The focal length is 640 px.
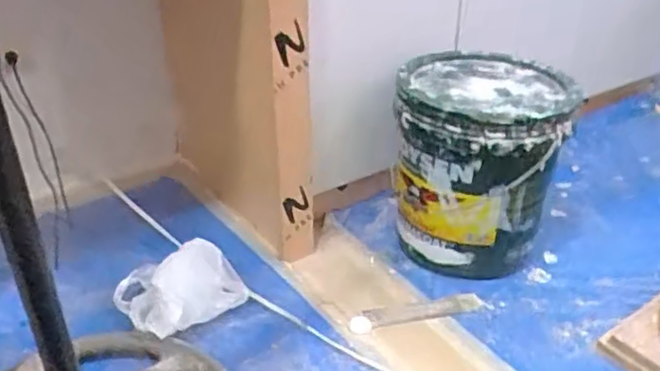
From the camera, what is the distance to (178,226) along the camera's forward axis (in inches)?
53.45

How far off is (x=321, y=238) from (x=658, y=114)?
3.663 feet

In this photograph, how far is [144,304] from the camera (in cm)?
106.5

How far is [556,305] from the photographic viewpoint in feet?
3.61

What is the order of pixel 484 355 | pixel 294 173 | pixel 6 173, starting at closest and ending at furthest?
pixel 6 173, pixel 484 355, pixel 294 173

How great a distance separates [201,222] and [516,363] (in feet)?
2.28

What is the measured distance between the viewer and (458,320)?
109.2 centimetres

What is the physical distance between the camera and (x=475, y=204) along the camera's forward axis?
1.07 m

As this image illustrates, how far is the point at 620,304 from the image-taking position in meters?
1.12

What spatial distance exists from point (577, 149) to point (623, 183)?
0.640ft

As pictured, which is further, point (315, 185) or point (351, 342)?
point (315, 185)

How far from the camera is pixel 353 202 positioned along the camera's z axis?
1363 mm

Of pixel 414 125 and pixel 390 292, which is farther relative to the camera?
pixel 390 292

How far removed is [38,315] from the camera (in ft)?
2.31

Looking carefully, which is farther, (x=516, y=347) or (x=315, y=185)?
(x=315, y=185)

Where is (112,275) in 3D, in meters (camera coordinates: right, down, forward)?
(-0.397, 0.165, 1.171)

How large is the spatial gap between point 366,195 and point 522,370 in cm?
50.1

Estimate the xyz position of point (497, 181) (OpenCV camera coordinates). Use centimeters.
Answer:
(27.4, -0.7, 104.3)

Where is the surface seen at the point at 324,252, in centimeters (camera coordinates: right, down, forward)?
(-1.0, 13.3, 128.0)

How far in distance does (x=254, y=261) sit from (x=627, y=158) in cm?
98.6

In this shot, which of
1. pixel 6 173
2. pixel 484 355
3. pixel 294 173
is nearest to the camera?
pixel 6 173

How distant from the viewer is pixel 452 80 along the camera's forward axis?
45.17 inches

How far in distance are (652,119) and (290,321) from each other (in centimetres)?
128.5
